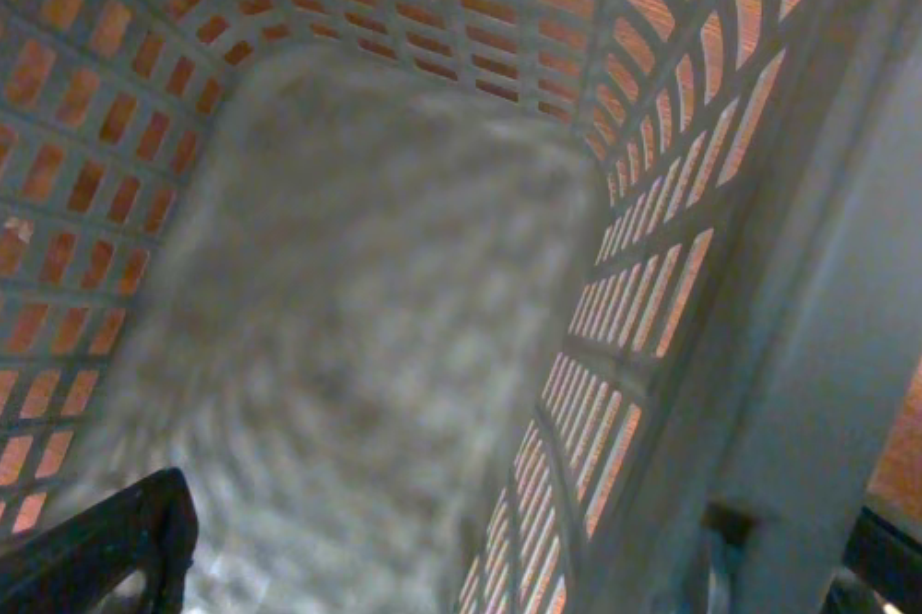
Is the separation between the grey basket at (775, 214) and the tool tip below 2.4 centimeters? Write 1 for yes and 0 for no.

0

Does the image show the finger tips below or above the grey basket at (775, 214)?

below

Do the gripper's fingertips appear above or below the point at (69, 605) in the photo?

above

